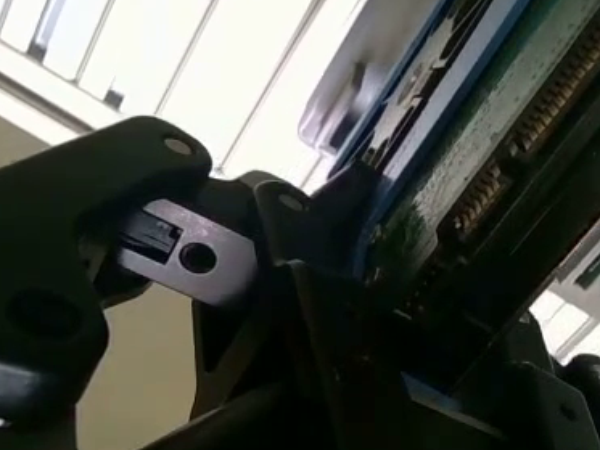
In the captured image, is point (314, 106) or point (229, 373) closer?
point (229, 373)

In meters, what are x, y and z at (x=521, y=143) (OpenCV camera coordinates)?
(0.035, -0.013, 0.097)

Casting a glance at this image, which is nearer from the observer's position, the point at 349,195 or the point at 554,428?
the point at 554,428

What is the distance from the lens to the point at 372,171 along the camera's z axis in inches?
5.78

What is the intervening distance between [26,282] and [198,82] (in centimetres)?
25.1

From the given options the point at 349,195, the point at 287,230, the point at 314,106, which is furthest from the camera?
the point at 314,106

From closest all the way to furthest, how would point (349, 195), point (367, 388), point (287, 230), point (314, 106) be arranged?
point (367, 388) → point (287, 230) → point (349, 195) → point (314, 106)

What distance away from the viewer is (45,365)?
6.9cm

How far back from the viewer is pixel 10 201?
0.284 feet

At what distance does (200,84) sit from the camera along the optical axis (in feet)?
1.037

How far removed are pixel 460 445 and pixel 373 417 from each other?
20 mm

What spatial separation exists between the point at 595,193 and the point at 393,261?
38mm

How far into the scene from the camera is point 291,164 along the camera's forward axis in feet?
1.071

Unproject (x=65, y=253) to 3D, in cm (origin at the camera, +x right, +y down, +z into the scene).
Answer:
(-2.9, 0.4, 8.3)

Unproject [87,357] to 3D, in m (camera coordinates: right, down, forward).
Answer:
(-0.023, 0.015, 0.072)

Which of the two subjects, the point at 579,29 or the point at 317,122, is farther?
the point at 317,122

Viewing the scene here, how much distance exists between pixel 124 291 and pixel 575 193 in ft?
0.239

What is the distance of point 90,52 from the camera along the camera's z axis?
31.8 cm

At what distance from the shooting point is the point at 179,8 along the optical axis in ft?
0.987

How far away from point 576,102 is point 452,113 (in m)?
0.031

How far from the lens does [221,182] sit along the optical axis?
0.122m

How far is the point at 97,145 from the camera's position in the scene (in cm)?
10.5

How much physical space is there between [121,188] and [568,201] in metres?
0.068
